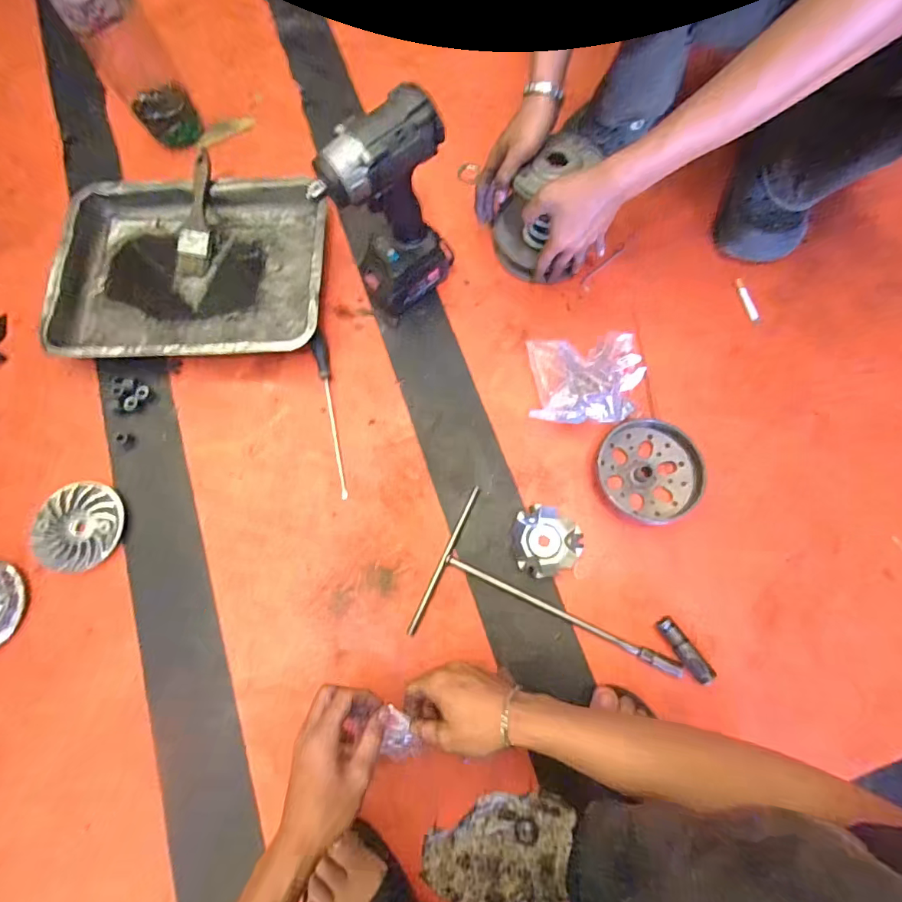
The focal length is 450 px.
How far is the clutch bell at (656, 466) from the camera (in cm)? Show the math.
Edges: (594, 471), (705, 471)
Actual span across the line of sight ≈ 14.0 cm
Apparent span = 705 − 594 = 111 px
Depth = focal length × actual span ÷ apparent span = 450 × 14.0 ÷ 111 = 56.8 cm
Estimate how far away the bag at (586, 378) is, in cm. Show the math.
Edges: (530, 368), (646, 368)
Actual span across the line of sight ≈ 15.3 cm
Apparent span = 646 − 530 = 116 px
Depth = focal length × actual span ÷ apparent span = 450 × 15.3 ÷ 116 = 59.4 cm
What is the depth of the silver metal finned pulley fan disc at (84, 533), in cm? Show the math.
Edges: (31, 527), (125, 527)
Actual span across the line of sight ≈ 12.1 cm
Apparent span = 125 − 31 = 94 px
Depth = focal length × actual span ÷ apparent span = 450 × 12.1 ÷ 94 = 57.9 cm
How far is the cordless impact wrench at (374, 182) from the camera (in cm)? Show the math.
Edges: (396, 86), (396, 318)
Actual span across the line of sight ≈ 28.7 cm
Apparent span = 318 − 86 = 232 px
Depth = focal length × actual span ÷ apparent span = 450 × 28.7 ÷ 232 = 55.7 cm
